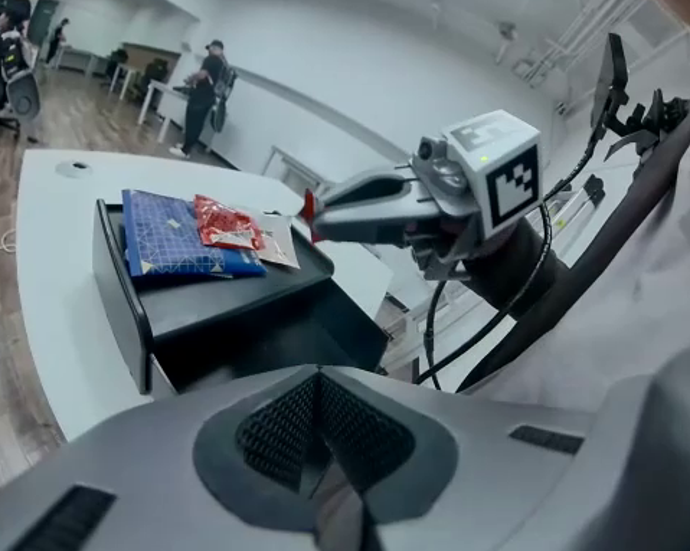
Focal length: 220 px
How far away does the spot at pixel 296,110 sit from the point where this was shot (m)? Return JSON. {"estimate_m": 2.27}
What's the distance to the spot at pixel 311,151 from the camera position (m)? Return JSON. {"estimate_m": 2.43}
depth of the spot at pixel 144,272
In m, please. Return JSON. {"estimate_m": 0.10}
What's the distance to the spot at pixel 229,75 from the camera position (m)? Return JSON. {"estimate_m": 1.74}
